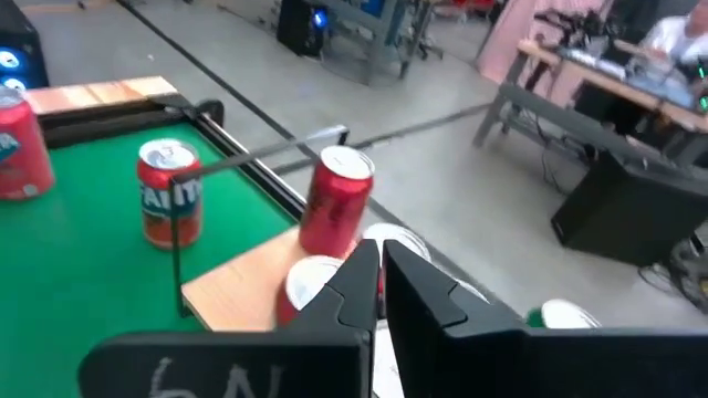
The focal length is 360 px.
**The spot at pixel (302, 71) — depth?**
10.4 ft

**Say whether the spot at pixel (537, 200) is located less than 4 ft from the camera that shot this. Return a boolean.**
false

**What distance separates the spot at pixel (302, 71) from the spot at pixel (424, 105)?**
3.7 ft

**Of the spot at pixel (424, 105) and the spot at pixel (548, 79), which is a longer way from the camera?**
the spot at pixel (424, 105)

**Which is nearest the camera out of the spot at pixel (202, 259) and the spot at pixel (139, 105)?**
the spot at pixel (202, 259)

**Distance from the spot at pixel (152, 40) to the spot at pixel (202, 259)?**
10.6 ft

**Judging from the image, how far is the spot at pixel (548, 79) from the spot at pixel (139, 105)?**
9.6 ft

